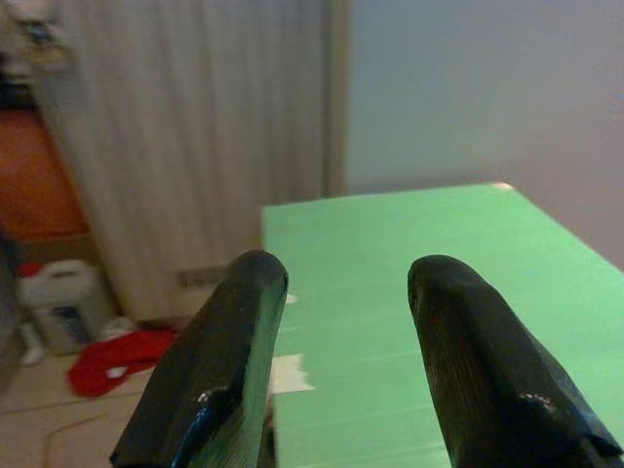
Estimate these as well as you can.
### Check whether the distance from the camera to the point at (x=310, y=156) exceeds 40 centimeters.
Yep.

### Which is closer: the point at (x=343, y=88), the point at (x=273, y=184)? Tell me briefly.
The point at (x=343, y=88), by the look of it.

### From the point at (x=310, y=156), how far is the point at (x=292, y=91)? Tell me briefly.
14.1 centimeters

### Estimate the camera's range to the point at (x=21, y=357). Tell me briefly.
97.7 centimeters, roughly.

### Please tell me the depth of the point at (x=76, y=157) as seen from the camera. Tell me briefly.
Approximately 79.0 centimeters.

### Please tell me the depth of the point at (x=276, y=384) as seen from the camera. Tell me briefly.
Roughly 38.1 centimeters.

